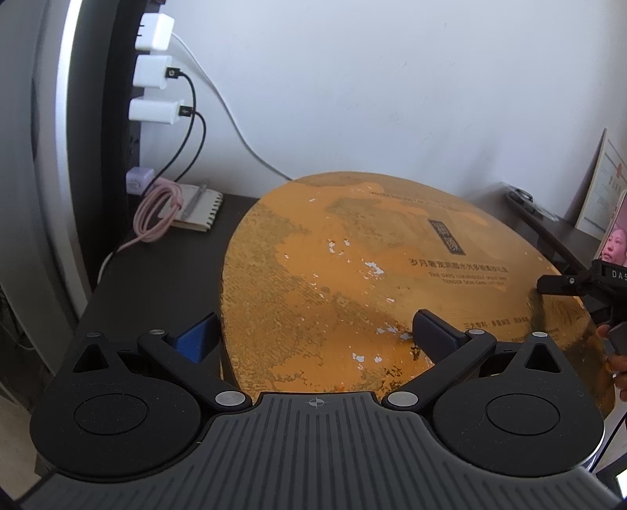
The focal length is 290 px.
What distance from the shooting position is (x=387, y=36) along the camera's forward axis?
36.5 cm

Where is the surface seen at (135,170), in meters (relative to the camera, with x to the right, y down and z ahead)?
(-0.248, -0.100, 0.329)

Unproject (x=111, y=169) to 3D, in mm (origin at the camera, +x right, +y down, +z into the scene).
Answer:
(-280, -101, 312)

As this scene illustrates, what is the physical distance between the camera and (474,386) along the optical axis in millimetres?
60

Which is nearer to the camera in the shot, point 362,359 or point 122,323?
point 362,359

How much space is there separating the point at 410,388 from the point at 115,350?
9.1 cm

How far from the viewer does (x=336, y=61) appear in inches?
15.08

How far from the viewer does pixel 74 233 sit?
266 millimetres

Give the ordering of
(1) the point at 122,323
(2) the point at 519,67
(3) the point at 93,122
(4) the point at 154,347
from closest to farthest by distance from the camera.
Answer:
(4) the point at 154,347 → (1) the point at 122,323 → (3) the point at 93,122 → (2) the point at 519,67

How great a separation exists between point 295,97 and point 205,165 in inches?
7.17

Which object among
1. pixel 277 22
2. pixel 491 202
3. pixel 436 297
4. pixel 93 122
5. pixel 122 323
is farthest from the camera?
pixel 491 202

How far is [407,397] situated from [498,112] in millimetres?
597

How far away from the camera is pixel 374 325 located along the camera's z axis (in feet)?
0.473

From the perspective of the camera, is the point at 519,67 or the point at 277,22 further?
the point at 519,67

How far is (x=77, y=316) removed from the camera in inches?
12.91

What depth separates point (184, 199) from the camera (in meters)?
0.401

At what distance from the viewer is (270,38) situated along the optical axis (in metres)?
0.347

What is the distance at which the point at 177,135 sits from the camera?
404 millimetres

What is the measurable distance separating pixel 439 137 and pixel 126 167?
511mm

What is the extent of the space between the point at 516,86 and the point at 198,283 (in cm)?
65.1

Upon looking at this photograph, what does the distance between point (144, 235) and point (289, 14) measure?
365mm

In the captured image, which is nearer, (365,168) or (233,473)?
(233,473)

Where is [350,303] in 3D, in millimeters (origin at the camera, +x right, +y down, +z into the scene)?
(17, 31, 151)
